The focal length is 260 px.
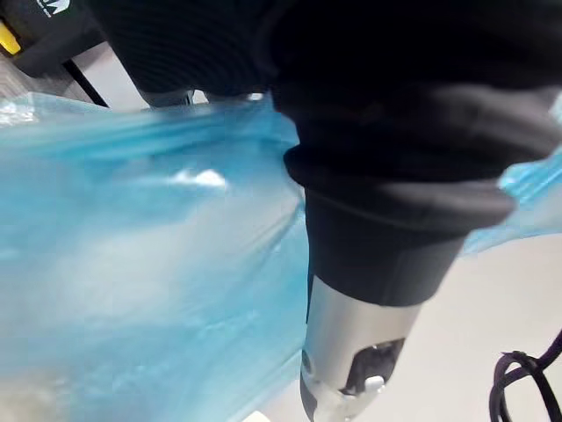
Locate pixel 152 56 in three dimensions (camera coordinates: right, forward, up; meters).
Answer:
(-0.043, 0.085, 0.051)

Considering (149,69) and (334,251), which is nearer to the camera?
(334,251)

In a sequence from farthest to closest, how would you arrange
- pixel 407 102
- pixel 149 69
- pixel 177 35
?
1. pixel 149 69
2. pixel 177 35
3. pixel 407 102

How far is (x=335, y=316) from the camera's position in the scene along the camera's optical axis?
71 mm

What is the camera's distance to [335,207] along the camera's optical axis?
0.194ft

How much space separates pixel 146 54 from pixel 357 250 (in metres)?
0.09

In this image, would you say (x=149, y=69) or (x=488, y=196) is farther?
(x=149, y=69)

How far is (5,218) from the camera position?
194mm

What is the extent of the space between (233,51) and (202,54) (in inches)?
0.66

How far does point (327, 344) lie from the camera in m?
0.07

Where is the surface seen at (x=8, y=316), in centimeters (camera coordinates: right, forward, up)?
(-22.2, 20.6, -7.8)

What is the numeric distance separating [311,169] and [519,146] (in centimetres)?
3.9

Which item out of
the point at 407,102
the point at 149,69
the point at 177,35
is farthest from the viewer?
the point at 149,69

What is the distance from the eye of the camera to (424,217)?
53 millimetres

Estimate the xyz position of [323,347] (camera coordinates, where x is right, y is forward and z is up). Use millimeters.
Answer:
(10, 77, -37)

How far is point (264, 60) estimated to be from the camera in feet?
0.20

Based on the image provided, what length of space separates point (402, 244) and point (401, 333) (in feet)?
0.11

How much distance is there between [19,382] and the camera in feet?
0.70

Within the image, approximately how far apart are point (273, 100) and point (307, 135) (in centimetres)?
1.6

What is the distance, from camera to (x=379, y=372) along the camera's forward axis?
7.9cm

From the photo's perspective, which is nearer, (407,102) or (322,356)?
(407,102)

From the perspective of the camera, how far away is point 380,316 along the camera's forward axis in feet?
0.22
